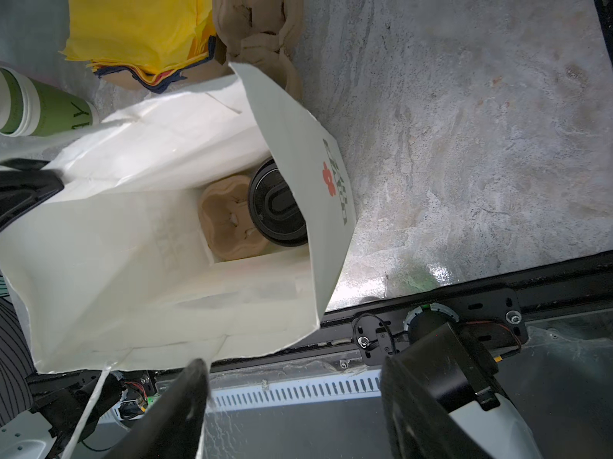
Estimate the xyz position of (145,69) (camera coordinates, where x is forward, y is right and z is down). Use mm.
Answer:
(359, -236, -218)

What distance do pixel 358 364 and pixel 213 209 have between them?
0.959 feet

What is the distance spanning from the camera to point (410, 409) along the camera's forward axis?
0.265 ft

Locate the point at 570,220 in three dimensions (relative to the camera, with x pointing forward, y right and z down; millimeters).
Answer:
(317, 302, -10)

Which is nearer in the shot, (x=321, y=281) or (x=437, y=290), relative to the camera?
(x=321, y=281)

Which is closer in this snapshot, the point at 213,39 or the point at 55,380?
the point at 213,39

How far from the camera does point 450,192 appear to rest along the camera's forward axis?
340 millimetres

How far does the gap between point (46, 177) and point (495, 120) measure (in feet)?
1.412

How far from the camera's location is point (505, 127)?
1.047 ft

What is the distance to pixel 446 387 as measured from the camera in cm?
21.7

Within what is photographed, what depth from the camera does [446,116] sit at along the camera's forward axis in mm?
330

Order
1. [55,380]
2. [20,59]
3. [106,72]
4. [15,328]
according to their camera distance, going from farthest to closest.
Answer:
[15,328]
[55,380]
[20,59]
[106,72]

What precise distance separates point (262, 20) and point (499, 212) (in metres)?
0.368

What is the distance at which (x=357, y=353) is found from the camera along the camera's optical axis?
377 mm

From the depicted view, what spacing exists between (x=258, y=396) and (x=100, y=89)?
1.878 feet

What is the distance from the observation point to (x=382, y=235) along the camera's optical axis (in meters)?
0.364

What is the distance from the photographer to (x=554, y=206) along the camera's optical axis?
12.55 inches
